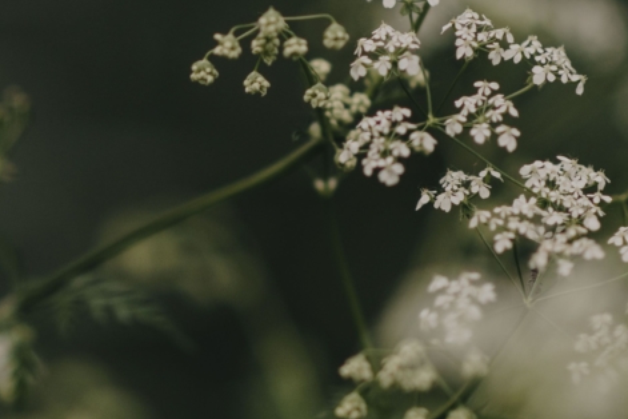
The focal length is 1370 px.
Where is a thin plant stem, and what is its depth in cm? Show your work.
Pixel: (156, 226)
Endpoints: (7, 306), (323, 139)
Apparent size = sqrt((323 - 7)^2 + (306 - 139)^2) = 357 px
True size: about 4.1 cm
Distance from the camera = focal length * true size / apparent size = 1370 * 4.1 / 357 = 15.7 cm
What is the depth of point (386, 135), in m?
0.142
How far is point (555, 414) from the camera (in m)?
0.232
